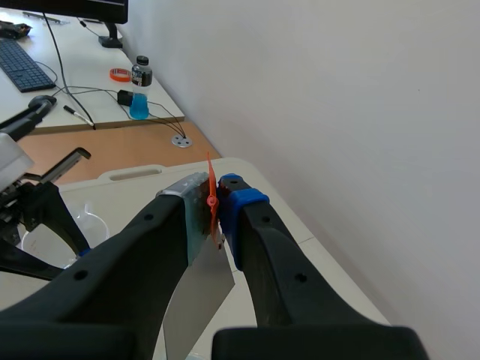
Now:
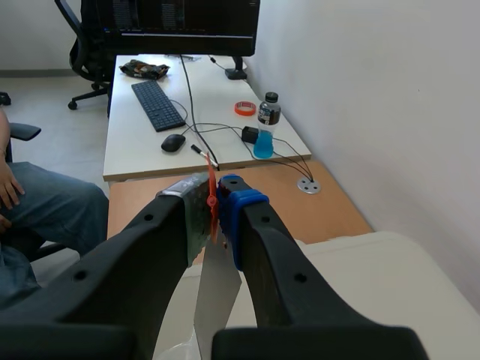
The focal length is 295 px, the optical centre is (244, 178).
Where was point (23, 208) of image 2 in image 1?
out of view
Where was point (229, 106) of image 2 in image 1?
[104, 71]
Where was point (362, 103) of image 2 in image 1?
[220, 68]
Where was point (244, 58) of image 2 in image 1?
[118, 26]
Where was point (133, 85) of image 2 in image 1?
out of view
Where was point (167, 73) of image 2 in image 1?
[29, 34]
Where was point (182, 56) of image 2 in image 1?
[47, 17]
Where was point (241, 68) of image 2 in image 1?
[116, 37]
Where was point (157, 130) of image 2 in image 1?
[21, 91]
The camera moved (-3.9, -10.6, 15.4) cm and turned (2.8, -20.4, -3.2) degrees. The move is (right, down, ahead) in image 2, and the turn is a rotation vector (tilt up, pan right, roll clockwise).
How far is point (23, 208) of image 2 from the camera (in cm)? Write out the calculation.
In image 1: out of view, so can't triangulate
Depth by eye ≈ 96.5 cm
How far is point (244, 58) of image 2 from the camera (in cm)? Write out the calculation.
In image 1: (118, 26)
Lens distortion: small
With the camera's turn undone = (118, 26) rotated by (-2.8, 20.4, 3.2) degrees = (239, 51)
Disparity in y = 51 - 58 = -7 px, too small to triangulate
Depth by eye ≈ 163.2 cm
